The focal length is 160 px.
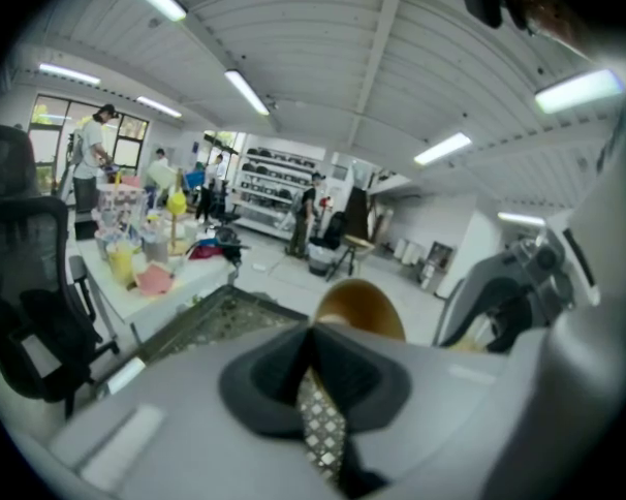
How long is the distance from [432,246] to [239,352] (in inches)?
182.81

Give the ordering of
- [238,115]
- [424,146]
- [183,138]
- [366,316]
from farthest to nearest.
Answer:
1. [183,138]
2. [238,115]
3. [424,146]
4. [366,316]

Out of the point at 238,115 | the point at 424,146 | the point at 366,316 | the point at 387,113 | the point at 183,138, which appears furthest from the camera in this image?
the point at 183,138

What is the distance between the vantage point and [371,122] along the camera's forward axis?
82.57 inches

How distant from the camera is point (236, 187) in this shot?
11.404 ft

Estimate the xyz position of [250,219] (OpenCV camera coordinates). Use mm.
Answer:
(-1587, -773, 3735)

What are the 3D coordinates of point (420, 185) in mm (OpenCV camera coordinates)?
(2991, -1764, 3620)

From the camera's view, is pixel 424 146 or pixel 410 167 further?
pixel 410 167

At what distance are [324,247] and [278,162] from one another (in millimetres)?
2320

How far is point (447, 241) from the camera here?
3142mm

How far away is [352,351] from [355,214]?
4.639 meters

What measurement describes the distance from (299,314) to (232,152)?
204.79 inches

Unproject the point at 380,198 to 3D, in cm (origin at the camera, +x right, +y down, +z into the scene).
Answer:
(240.9, -180.7, 512.6)

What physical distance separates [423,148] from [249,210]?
4026 millimetres

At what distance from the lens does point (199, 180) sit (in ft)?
1.642

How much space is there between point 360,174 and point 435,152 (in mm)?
2791

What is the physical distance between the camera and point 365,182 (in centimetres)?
434.5

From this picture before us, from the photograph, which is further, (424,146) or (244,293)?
(424,146)

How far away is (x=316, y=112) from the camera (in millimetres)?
2279

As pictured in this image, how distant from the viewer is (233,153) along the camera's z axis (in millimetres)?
3912

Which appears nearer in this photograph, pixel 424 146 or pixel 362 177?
pixel 424 146

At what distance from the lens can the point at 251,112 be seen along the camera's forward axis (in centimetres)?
262.2

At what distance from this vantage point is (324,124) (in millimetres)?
2656
